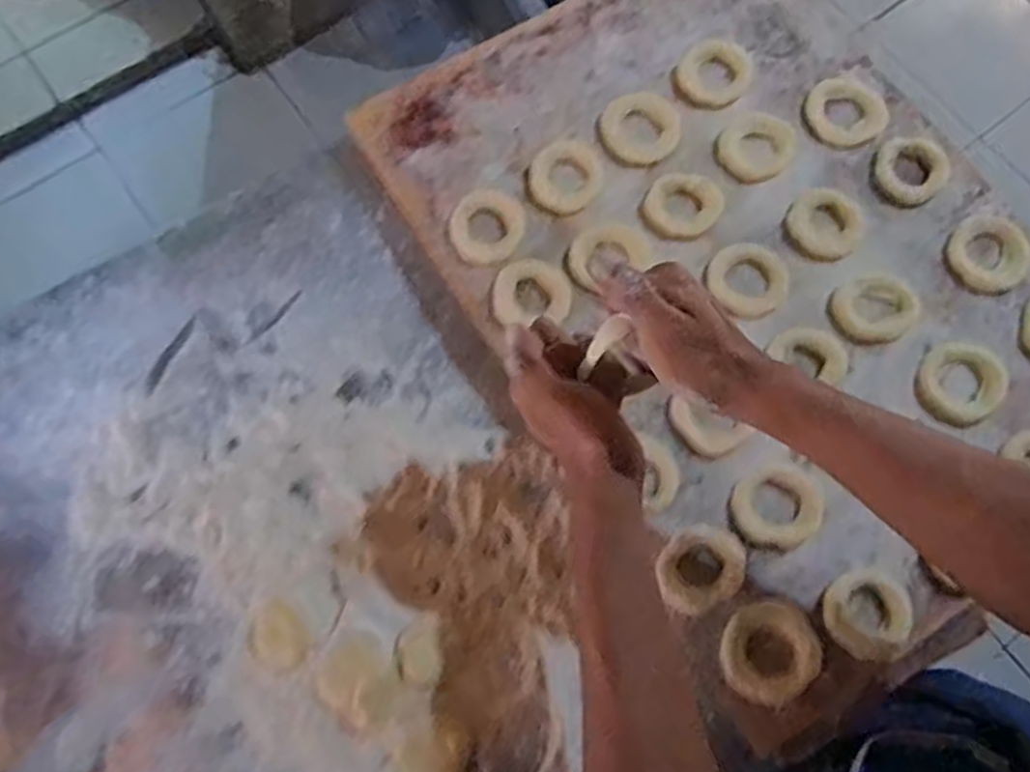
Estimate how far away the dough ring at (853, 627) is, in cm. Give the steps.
Opposite edges: (867, 567), (867, 660)
Actual size ≈ 6.4 cm
Apparent size = 660 - 567 = 93 px
Focal length ≈ 770 px
Distance = focal length × actual size / apparent size = 770 × 6.4 / 93 = 53.0 cm
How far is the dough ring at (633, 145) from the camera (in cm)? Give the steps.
Opposite edges: (597, 129), (681, 129)
Actual size ≈ 7.0 cm
Apparent size = 681 - 597 = 84 px
Distance = focal length × actual size / apparent size = 770 × 7.0 / 84 = 64.2 cm
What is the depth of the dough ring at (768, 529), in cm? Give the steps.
Opposite edges: (728, 506), (824, 506)
Actual size ≈ 7.0 cm
Apparent size = 824 - 728 = 96 px
Distance = focal length × actual size / apparent size = 770 × 7.0 / 96 = 56.1 cm
